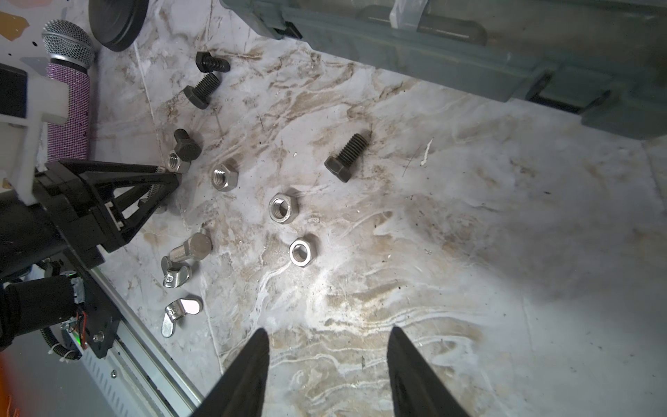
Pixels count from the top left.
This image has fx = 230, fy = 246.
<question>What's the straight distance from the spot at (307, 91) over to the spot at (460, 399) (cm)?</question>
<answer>roughly 24.9 centimeters</answer>
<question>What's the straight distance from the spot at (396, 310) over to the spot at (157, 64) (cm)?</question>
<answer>roughly 37.5 centimeters</answer>
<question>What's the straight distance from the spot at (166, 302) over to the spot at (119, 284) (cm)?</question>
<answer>roughly 10.1 centimeters</answer>
